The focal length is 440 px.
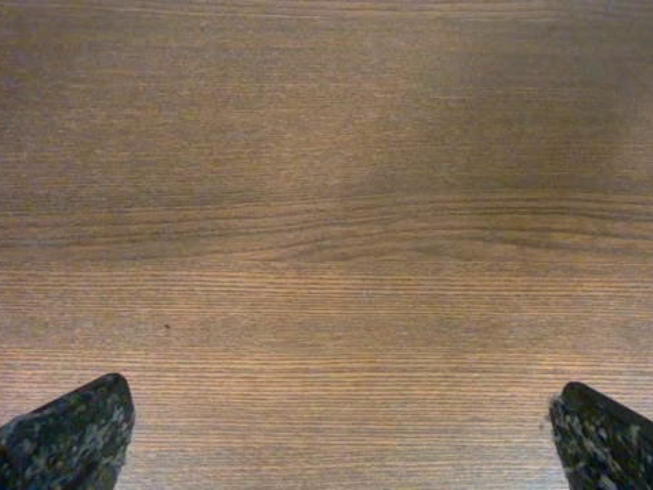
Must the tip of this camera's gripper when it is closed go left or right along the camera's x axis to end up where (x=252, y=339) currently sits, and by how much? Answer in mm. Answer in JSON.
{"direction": "left", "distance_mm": 45}

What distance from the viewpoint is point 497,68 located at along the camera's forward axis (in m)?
0.29

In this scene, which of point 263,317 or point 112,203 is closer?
point 263,317

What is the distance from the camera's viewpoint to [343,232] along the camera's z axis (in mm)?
261

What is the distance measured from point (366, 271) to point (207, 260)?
9.2cm

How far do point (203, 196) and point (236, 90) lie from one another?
0.245 ft

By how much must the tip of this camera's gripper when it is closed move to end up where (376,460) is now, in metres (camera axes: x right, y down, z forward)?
(0.021, 0.078, 0.133)

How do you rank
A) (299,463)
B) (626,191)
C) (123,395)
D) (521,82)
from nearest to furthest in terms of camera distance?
(123,395) → (299,463) → (626,191) → (521,82)

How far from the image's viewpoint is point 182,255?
0.26m

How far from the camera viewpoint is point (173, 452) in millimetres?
233

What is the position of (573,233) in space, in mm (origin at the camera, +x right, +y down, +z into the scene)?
(148, -7, 255)

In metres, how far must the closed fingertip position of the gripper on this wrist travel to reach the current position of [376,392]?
0.15

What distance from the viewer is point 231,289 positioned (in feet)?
0.83

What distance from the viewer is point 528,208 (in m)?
0.26

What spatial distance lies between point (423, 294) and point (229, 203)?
0.13m

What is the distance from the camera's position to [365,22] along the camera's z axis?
30.0cm

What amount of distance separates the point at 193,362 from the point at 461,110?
0.727ft

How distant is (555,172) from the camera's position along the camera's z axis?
0.873ft

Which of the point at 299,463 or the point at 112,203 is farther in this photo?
the point at 112,203

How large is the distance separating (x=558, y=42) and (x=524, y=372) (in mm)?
221

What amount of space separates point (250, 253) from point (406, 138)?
119 millimetres

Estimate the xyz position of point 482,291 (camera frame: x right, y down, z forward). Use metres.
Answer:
(0.089, 0.027, 0.248)

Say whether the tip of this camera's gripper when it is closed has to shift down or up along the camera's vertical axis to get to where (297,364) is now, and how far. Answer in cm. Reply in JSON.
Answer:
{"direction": "down", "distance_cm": 3.1}

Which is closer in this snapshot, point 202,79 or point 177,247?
point 177,247

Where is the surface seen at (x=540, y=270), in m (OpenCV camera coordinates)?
(0.125, 0.015, 0.251)

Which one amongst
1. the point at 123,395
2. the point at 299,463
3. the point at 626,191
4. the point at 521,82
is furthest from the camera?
the point at 521,82

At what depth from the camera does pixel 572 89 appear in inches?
11.08
